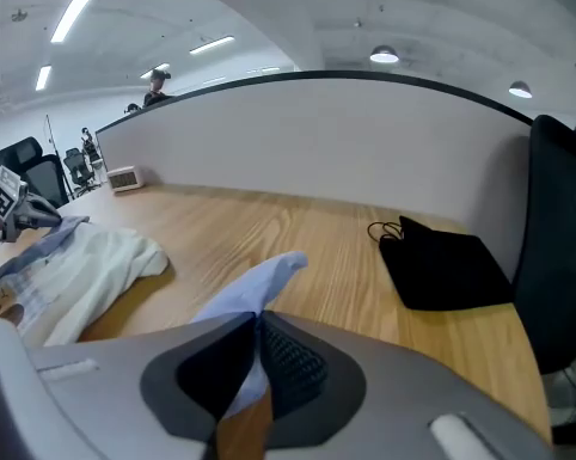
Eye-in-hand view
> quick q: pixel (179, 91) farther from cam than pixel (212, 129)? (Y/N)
Y
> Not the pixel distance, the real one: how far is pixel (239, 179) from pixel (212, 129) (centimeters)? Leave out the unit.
14.1
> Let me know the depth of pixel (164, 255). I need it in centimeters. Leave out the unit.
20.4
